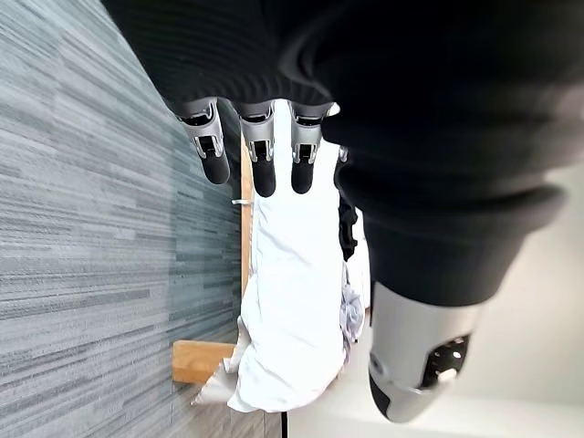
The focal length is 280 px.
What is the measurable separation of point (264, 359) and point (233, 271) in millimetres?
487

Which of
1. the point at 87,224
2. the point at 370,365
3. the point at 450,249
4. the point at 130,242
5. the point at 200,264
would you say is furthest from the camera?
the point at 200,264

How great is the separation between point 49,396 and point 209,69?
791mm

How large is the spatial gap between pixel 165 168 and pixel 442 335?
924mm

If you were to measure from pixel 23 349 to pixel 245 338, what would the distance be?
18.56 inches

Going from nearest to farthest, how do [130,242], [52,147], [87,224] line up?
[52,147] → [87,224] → [130,242]

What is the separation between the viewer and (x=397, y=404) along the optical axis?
89mm

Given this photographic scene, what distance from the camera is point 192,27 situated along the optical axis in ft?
0.216

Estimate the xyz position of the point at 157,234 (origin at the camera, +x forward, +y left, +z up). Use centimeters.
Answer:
(82.8, 40.8, 0.4)

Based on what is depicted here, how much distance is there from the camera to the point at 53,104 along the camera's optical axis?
58.5 cm

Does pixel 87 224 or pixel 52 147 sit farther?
pixel 87 224

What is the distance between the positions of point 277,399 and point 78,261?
0.587 meters

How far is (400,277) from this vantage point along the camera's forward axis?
0.071 m

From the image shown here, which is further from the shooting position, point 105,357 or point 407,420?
point 105,357

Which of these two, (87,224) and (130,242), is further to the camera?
(130,242)

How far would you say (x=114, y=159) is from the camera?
71.0 centimetres

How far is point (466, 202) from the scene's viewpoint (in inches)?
2.19

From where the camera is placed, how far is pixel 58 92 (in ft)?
1.948

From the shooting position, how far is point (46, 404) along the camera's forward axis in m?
0.573

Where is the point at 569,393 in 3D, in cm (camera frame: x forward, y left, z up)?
(146.7, -141.2, -82.4)

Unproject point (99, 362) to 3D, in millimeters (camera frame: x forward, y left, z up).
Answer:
(675, 470, -300)

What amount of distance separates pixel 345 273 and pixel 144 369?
2.056 ft

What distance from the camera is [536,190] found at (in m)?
0.056
